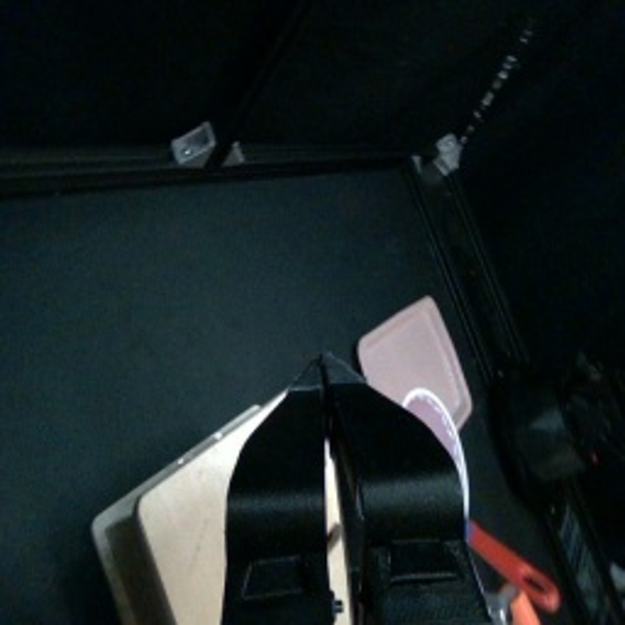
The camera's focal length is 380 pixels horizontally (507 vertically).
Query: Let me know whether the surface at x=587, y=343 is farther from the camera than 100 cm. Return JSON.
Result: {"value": false}
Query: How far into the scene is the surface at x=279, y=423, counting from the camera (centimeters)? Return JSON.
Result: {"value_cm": 9.6}
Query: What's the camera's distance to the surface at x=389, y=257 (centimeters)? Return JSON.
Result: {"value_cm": 55.4}
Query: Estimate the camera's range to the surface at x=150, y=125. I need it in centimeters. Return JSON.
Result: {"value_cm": 32.8}
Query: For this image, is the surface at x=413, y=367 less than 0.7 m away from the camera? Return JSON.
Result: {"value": true}
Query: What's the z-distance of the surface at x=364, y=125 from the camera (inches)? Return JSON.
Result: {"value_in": 20.2}
